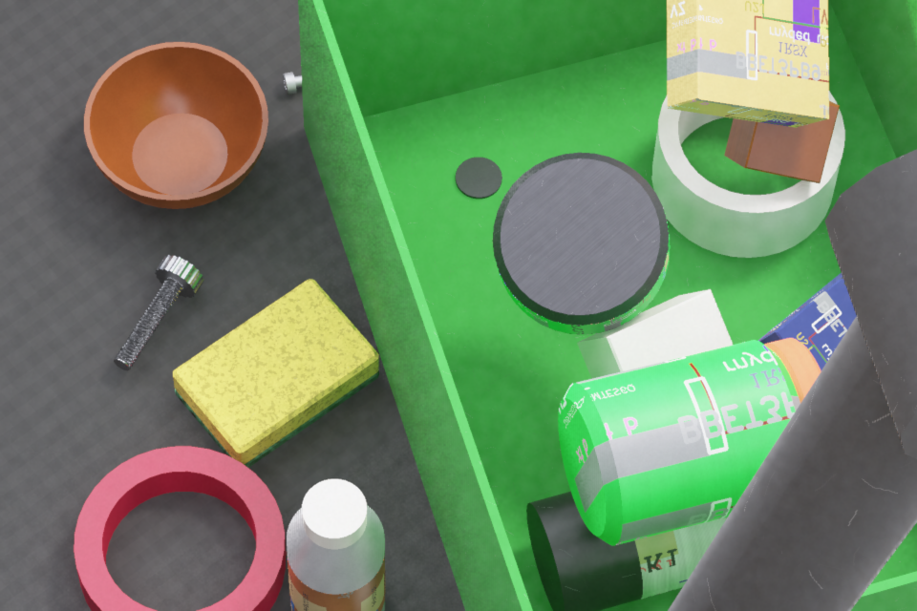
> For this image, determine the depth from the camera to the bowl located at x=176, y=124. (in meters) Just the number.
1.78
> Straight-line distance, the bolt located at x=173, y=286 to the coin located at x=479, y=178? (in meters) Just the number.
0.17
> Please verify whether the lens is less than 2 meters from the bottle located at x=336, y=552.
Yes
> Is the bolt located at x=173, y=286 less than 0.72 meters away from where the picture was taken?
No
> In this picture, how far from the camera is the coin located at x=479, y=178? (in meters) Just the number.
1.77
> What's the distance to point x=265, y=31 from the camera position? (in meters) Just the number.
1.81
